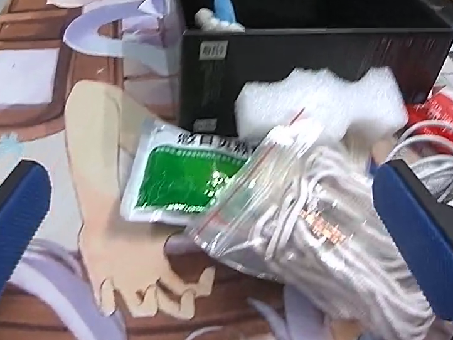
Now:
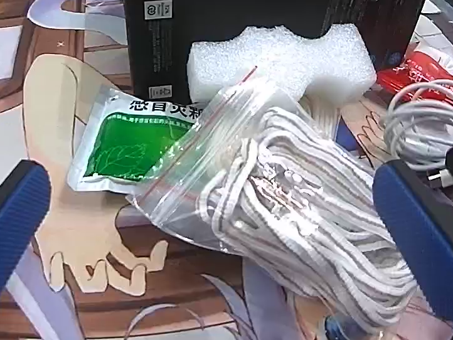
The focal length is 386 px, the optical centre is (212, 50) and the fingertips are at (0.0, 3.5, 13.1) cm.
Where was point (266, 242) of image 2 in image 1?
[313, 270]
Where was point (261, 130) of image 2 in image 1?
[308, 168]
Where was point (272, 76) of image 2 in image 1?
[317, 118]
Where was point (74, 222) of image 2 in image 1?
[124, 249]
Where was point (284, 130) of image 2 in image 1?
[330, 169]
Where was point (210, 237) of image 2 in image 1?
[261, 266]
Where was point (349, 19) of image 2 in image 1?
[384, 63]
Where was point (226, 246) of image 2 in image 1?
[273, 273]
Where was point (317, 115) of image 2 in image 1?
[352, 151]
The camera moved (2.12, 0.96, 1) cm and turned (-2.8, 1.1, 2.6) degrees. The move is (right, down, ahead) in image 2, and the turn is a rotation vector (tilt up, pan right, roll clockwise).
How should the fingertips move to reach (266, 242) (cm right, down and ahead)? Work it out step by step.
Same point in image 1: (313, 270)
Lens distortion: too large to triangulate
Depth ≈ 12.0 cm
Right of the camera ≈ 1.9 cm
Down from the camera ≈ 6.6 cm
Offset = (right, down, depth) − fingertips = (1.9, 6.6, 12.0) − (0.0, 3.5, 13.1) = (1.9, 3.1, -1.1) cm
Between the fingers? no
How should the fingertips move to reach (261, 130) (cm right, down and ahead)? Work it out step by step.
Same point in image 1: (308, 168)
Lens distortion: too large to triangulate
Depth ≈ 14.6 cm
Right of the camera = (x − centre x) × depth / focal length = (261 − 212) × 14.6 / 386 = 1.9 cm
Down from the camera = (y − centre y) × depth / focal length = (130 − 50) × 14.6 / 386 = 3.0 cm
Offset = (right, down, depth) − fingertips = (1.9, 3.0, 14.6) − (0.0, 3.5, 13.1) = (1.9, -0.5, 1.5) cm
Between the fingers? no
